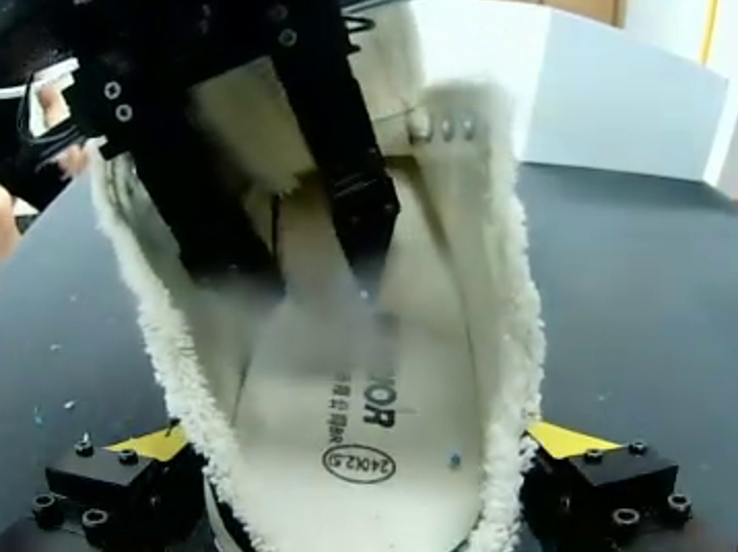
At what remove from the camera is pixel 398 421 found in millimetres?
110

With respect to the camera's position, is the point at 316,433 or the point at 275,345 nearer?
the point at 316,433

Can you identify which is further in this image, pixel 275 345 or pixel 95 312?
pixel 95 312

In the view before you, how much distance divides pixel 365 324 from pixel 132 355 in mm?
93

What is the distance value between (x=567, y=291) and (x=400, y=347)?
12.2cm

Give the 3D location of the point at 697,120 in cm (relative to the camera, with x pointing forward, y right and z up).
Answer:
(36.4, 37.1, 17.4)

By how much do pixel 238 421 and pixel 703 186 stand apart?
1.798ft

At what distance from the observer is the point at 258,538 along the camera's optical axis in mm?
75

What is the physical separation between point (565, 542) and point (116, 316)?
0.595ft

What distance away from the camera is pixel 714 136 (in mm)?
379

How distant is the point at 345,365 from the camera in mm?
124

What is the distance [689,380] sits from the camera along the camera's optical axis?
0.155 m

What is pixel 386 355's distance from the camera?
0.125 meters

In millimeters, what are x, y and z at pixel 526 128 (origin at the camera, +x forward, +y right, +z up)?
(348, 138, 128)

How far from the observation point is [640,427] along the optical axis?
0.136m

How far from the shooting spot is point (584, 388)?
0.502ft

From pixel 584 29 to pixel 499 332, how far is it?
0.333m

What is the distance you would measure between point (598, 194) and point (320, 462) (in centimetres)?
32.2

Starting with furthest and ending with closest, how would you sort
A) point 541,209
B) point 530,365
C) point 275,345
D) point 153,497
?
1. point 541,209
2. point 275,345
3. point 530,365
4. point 153,497

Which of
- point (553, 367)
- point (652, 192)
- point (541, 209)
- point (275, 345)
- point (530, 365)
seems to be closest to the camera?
point (530, 365)

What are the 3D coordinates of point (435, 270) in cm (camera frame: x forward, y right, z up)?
(13.9, 2.1, 0.2)

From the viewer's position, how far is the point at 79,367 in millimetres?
140
